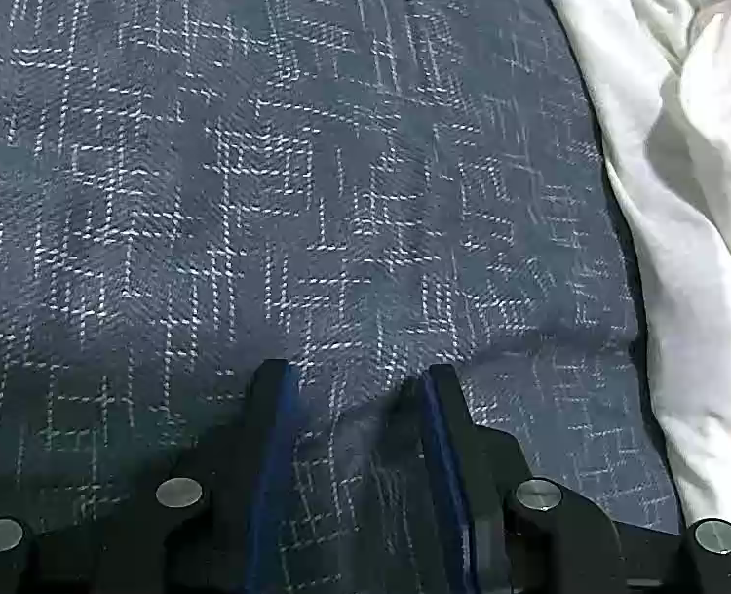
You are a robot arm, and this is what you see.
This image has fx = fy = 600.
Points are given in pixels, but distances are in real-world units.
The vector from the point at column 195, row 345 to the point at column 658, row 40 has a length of 222 millimeters.
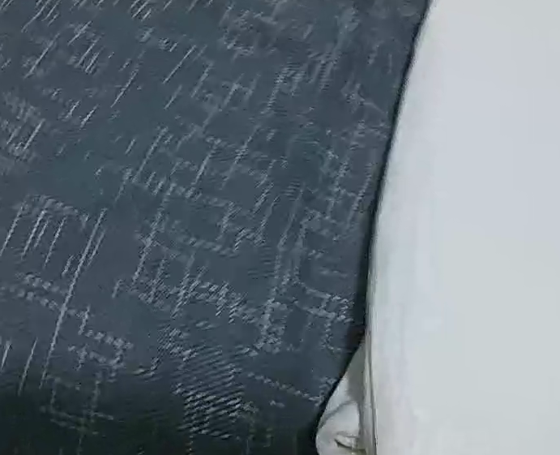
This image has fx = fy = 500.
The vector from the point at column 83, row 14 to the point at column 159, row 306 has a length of 96 millimeters.
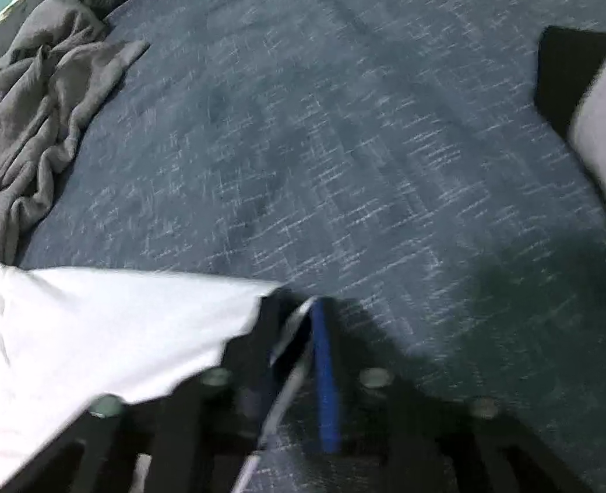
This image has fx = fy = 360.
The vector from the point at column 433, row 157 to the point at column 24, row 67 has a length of 423 millimeters.
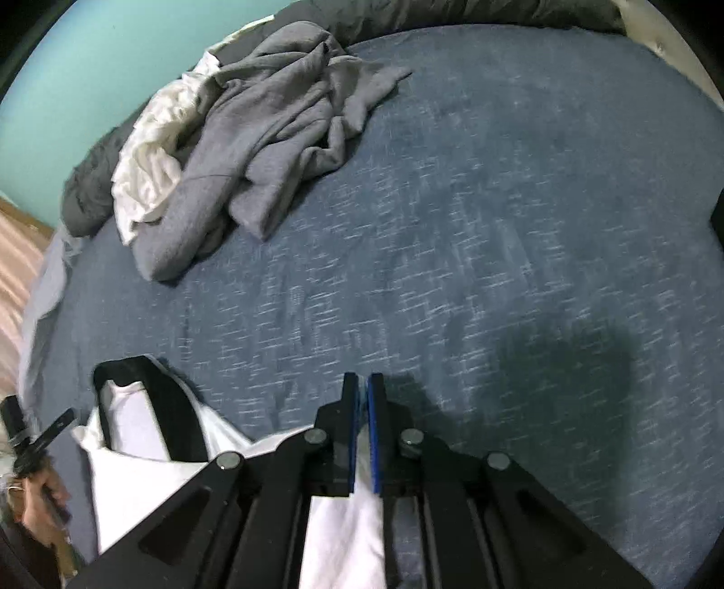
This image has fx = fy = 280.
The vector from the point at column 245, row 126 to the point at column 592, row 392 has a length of 362 millimeters.
